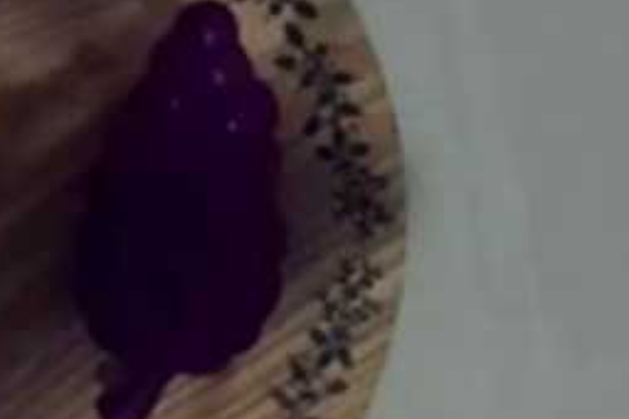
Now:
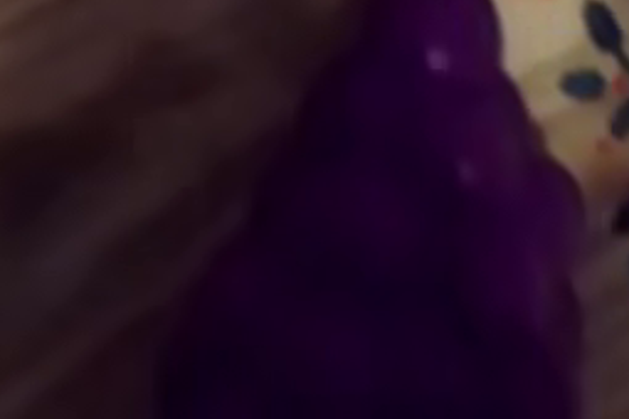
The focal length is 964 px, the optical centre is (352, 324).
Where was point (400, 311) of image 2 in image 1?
[193, 125]
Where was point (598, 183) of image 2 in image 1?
[294, 110]
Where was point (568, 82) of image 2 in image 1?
[278, 61]
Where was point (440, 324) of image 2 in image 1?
[209, 130]
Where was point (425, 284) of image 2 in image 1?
[203, 115]
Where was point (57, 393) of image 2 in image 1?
[29, 215]
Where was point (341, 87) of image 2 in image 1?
[170, 44]
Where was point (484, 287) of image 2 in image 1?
[228, 117]
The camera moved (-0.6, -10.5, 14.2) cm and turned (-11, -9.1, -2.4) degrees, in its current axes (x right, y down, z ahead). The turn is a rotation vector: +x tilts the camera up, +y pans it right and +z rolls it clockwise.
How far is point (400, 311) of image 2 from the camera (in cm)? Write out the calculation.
Same point in image 1: (193, 125)
Lens distortion: small
Corrected for the turn = (193, 125) rotated by (11, 9.1, 2.4) degrees = (356, -78)
Disparity in y = -78 − 311 = -389 px
Pixels from centre = -78 − 324 = -402 px
Depth = (focal length × move down − pixels from centre × move ahead) / disparity = (964 × (-10.5) − (-402) × 14.2) / (-389) = (-10122 − (-5708.4)) / (-389) = -4413.6 / (-389) = 11.3 cm
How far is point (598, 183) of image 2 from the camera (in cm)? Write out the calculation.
Same point in image 1: (294, 110)
Lens distortion: too large to triangulate
Estimated depth ≈ 14.8 cm
